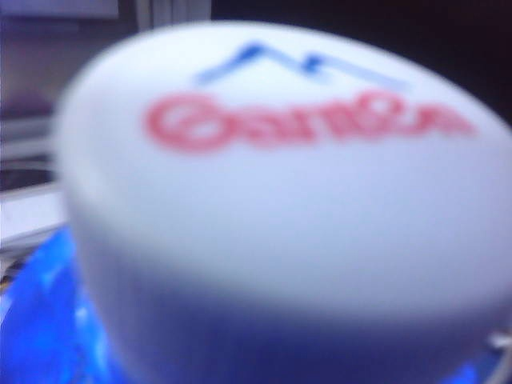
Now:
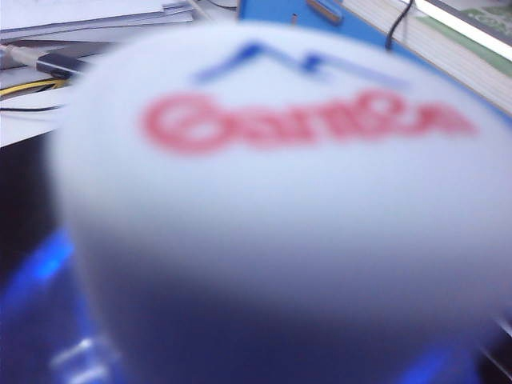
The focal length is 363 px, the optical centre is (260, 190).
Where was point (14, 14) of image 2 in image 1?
[0, 228]
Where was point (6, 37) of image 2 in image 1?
out of view
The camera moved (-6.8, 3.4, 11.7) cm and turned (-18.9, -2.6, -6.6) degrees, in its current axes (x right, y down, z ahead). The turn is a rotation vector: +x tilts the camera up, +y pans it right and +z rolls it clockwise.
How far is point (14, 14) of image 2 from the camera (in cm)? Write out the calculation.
Match in image 1: (0, 228)
Lens distortion: small
Without the rotation = (0, 228) rotated by (18.9, 2.6, 6.6) degrees = (20, 78)
Shift in y = 78 - 14 = 64 px
Pixels from centre = 78 - 190 = -112 px
Depth = (focal length * move down - pixels from centre * move ahead) / shift = (363 * 3.4 - (-112) * 11.7) / 64 = (1234.2 - (-1310.4)) / 64 = 2544.6 / 64 = 39.8 cm
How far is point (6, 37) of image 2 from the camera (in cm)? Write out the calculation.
Match in image 1: out of view, so can't triangulate
Estimated depth ≈ 39.2 cm
